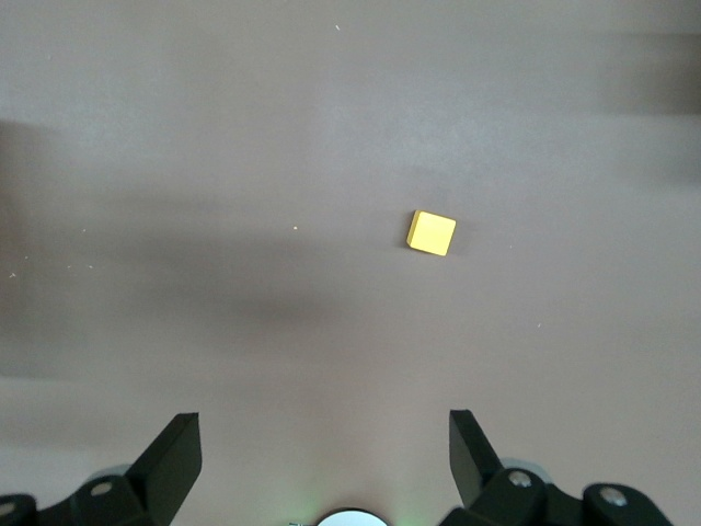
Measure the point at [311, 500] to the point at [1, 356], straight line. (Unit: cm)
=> Around 55.3 centimetres.
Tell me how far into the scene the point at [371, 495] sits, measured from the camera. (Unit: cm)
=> Around 70.4 centimetres.
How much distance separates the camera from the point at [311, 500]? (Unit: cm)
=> Around 71.0 centimetres.
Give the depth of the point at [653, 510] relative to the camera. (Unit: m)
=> Around 0.092 metres.
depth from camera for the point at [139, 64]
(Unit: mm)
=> Around 575 millimetres.
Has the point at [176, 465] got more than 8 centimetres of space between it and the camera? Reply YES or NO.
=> YES.
